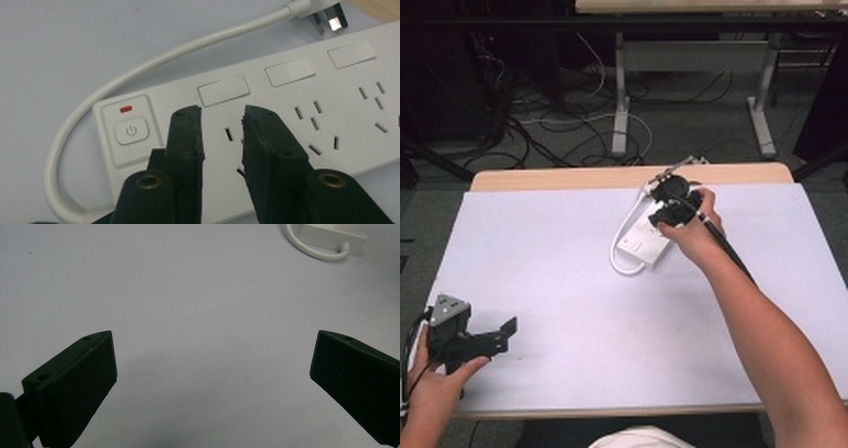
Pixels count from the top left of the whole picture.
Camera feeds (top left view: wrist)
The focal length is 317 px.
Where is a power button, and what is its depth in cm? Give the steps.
Position in the image: (131, 132)
Opposite edges: (117, 135), (148, 126)
Size in pixels = √((148 - 117)² + (135 - 126)²) = 32 px
True size ≈ 1.8 cm
Depth = focal length · true size / size in pixels = 317 · 1.8 / 32 = 17.8 cm
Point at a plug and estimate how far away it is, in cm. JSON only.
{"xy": [329, 1], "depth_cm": 20.7}
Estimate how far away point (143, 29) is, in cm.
23.3
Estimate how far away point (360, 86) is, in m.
0.193
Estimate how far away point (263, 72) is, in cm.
19.5
